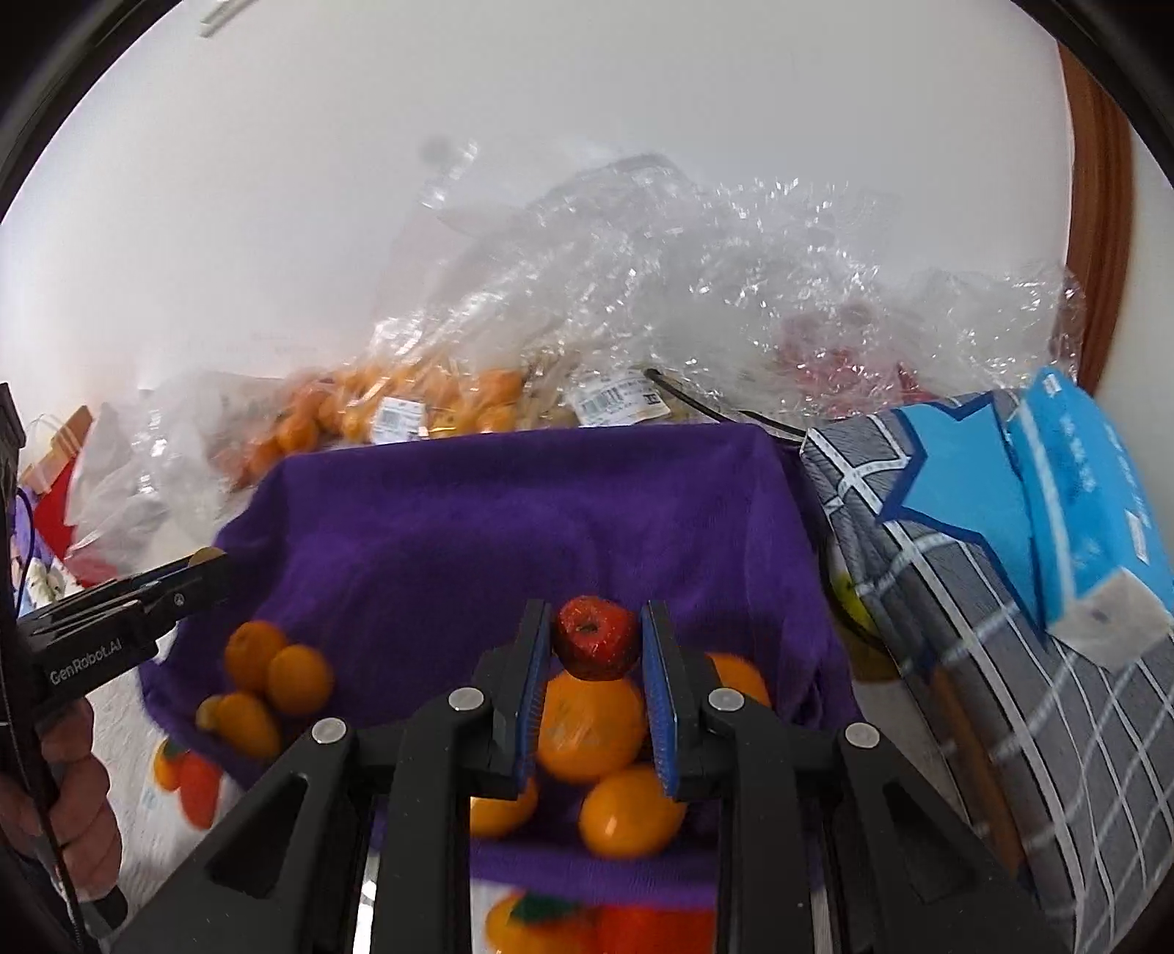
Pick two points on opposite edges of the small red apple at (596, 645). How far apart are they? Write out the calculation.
Physical size ~ 2.2 cm
Edge pixels: (595, 681), (598, 598)
Size in pixels = sqrt((598 - 595)**2 + (681 - 598)**2) = 83 px
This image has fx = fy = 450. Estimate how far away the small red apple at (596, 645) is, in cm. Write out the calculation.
Depth = focal length * physical size / size in pixels = 450 * 2.2 / 83 = 11.9 cm
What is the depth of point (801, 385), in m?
0.257
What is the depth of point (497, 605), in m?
0.210
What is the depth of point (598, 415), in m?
0.263
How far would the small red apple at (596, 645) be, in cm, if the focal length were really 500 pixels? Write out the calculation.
Depth = focal length * physical size / size in pixels = 500 * 2.2 / 83 = 13.3 cm
